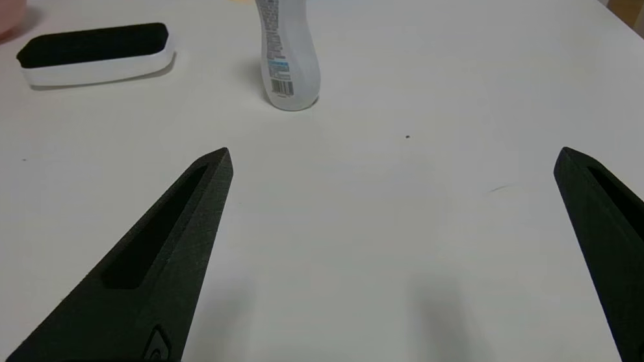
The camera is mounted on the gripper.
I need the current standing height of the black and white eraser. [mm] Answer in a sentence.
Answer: Its top is 30 mm up.
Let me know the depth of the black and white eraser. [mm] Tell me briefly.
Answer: Maybe 388 mm.
